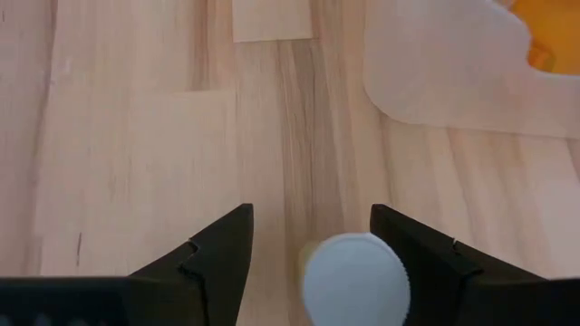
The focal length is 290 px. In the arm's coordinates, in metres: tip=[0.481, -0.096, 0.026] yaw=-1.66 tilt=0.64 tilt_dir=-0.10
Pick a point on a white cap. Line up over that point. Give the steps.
White cap: at (352, 275)
Going straight down, the gripper lands at: (312, 217)
Offset right in the image ≈ 0.005 m
Offset up in the image ≈ -0.019 m
Image right, in the arm's axes = (cos(yaw), sin(yaw)) = (cos(-1.66), sin(-1.66)) = (-0.089, -0.996)
Image up, in the arm's axes = (-sin(yaw), cos(yaw)) = (0.996, -0.089)
Move = offset right × image right + offset up × image up = 0.005 × (-0.089, -0.996) + (-0.019) × (0.996, -0.089) = (-0.019, -0.003) m
New position = tip + move = (0.481, -0.096) + (-0.019, -0.003) = (0.462, -0.099) m
Length of the move = √((-0.019)² + (-0.003)²) = 0.019 m
Already lined up (within 0.02 m)? 0.019 < 0.02, so yes
